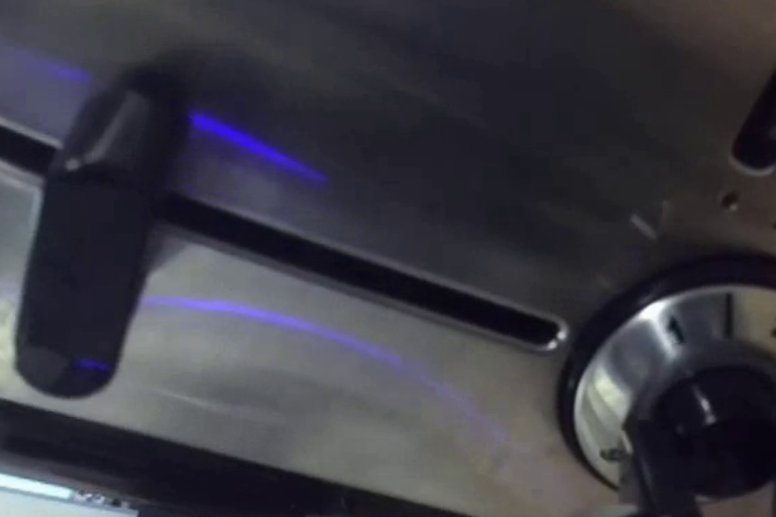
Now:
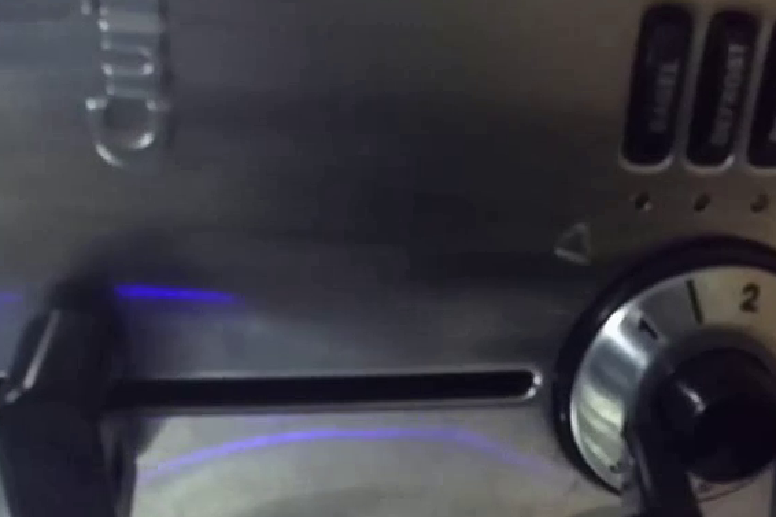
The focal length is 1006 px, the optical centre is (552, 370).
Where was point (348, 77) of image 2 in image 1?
out of view
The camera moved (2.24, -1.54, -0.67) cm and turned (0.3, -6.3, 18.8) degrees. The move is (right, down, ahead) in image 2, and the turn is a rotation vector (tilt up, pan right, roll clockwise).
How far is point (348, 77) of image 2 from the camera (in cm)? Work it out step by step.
Match in image 1: out of view, so can't triangulate
Estimated depth: about 13.7 cm
